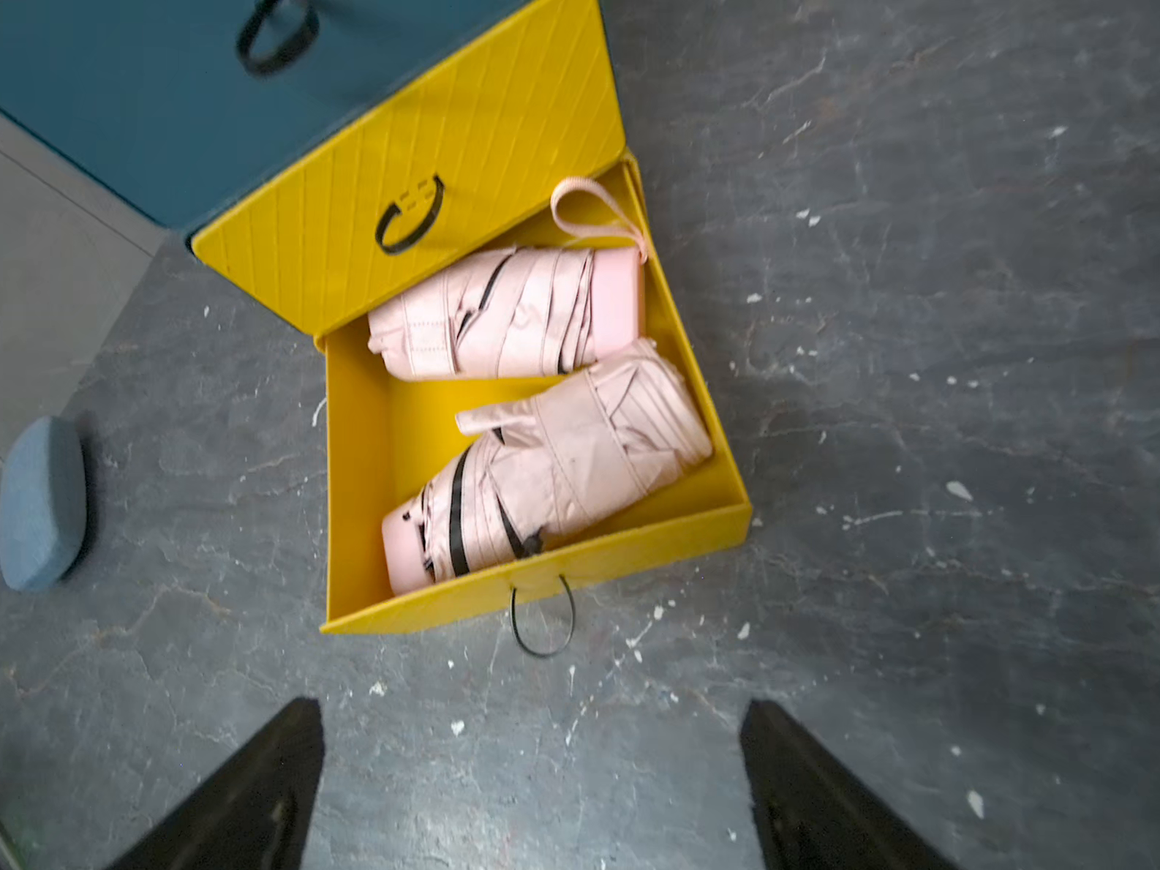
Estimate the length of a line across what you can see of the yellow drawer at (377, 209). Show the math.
Physical size ≈ 18.2 cm
Edges: (250, 293), (608, 58)
Apparent size = √((608 - 250)² + (293 - 58)²) = 428 px
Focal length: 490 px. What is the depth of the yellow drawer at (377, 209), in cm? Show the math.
Distance = focal length · physical size / apparent size = 490 · 18.2 / 428 = 20.8 cm
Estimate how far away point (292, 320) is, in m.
0.25
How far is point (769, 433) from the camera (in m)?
0.24
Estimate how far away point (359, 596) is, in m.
0.24
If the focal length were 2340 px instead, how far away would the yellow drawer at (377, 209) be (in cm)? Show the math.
Distance = focal length · physical size / apparent size = 2340 · 18.2 / 428 = 99.5 cm
